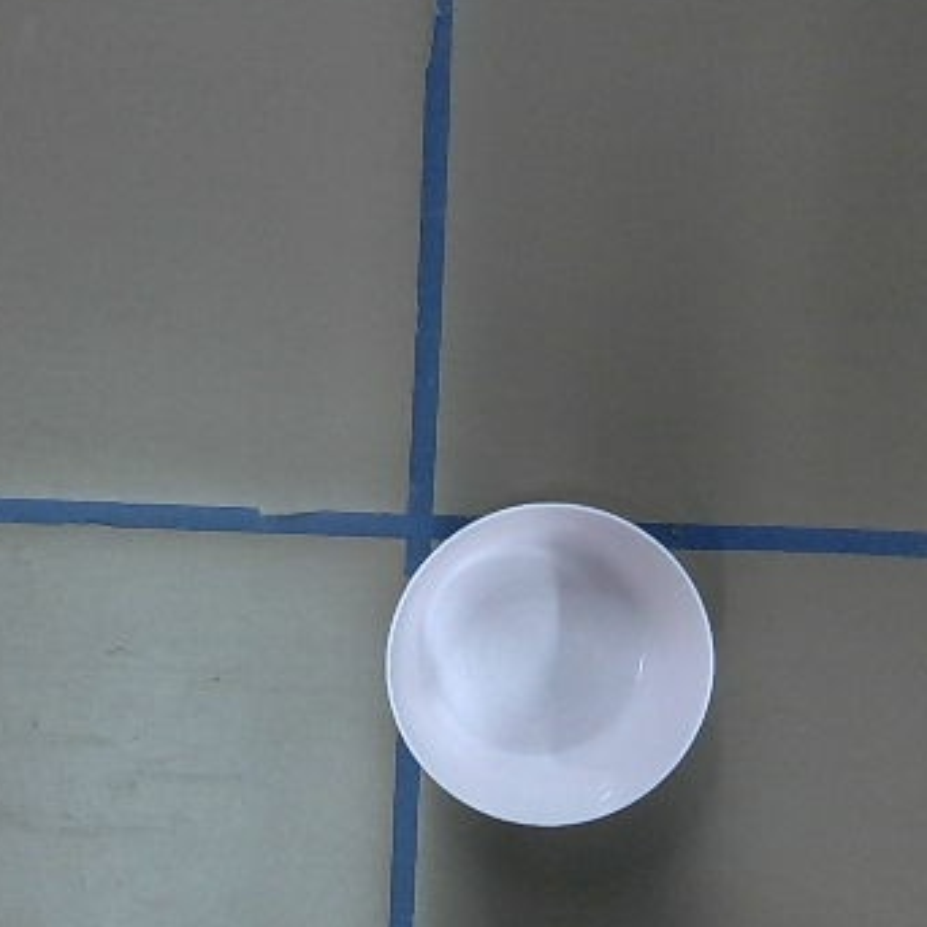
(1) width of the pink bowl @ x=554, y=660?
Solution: Around 12.0 cm
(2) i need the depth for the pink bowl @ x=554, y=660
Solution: Around 50.0 cm
